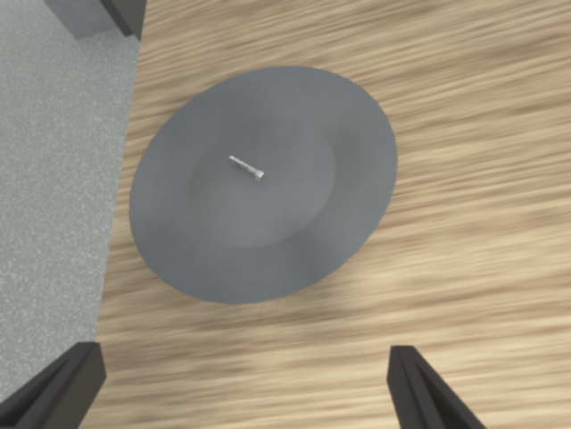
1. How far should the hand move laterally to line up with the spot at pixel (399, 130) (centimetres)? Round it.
11cm right
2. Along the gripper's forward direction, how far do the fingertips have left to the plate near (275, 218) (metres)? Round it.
approximately 0.24m
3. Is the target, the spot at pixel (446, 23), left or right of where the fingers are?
right
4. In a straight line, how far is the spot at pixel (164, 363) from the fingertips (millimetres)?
approximately 242mm
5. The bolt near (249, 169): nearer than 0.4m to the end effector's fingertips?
yes
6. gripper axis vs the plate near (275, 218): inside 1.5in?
no
